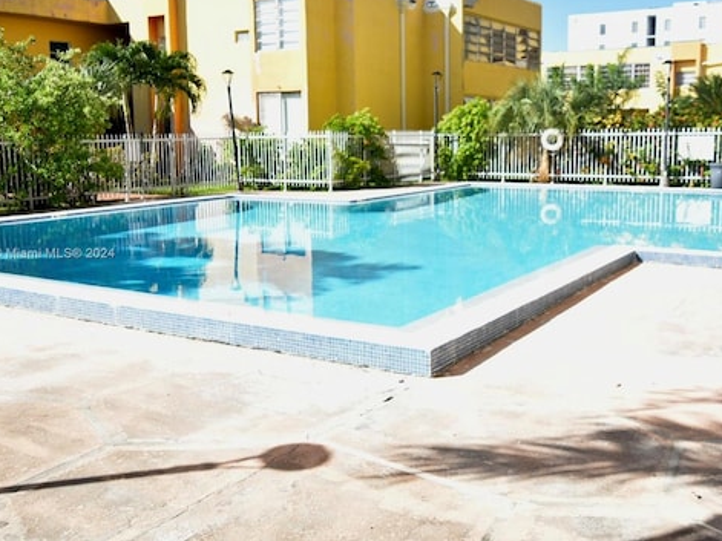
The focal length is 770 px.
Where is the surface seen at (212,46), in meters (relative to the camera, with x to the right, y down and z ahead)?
(-4.76, -7.20, 25.02)

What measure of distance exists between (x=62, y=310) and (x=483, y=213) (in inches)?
440

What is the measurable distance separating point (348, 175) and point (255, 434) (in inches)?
682

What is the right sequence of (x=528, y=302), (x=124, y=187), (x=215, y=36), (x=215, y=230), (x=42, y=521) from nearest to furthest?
(x=42, y=521) → (x=528, y=302) → (x=215, y=230) → (x=124, y=187) → (x=215, y=36)

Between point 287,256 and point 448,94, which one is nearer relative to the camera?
point 287,256

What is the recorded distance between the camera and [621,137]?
68.9 ft

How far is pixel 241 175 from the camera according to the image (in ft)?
72.5

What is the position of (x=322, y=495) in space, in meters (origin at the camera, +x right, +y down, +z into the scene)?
(-0.16, 0.98, 3.38)

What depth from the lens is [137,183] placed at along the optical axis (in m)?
20.6

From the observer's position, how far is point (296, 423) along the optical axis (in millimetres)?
4220

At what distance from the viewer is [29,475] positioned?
3.69 m

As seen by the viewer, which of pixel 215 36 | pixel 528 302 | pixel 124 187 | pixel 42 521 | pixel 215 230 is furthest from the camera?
pixel 215 36

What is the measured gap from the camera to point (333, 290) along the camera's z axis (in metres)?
9.02

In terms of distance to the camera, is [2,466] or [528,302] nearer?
[2,466]

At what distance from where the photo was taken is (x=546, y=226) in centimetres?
1448

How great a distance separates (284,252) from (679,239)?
640cm

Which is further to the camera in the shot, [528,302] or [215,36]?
[215,36]

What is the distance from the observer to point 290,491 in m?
3.44

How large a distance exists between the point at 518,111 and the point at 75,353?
18.3 meters

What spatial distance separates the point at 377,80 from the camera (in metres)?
24.4

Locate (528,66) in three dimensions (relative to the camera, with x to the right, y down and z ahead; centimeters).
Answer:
(684, -835, 3109)

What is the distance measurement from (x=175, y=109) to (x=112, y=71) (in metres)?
4.44

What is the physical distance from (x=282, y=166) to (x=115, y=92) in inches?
217
